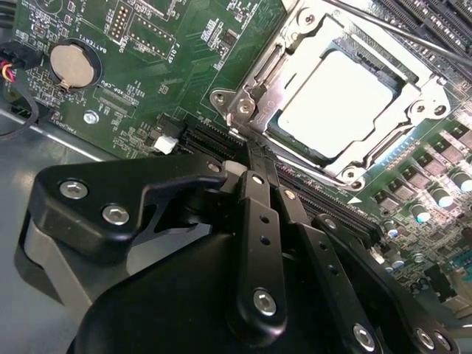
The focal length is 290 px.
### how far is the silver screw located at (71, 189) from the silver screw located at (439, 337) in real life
Approx. 105 mm.

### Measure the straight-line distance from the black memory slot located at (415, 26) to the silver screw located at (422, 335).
Approx. 118 mm.

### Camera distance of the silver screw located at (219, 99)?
Approx. 147 mm.

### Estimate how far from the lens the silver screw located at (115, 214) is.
Approx. 70 mm.

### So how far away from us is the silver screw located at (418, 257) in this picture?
Approx. 201 mm.

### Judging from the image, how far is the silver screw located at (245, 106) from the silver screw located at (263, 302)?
Approx. 100 mm.

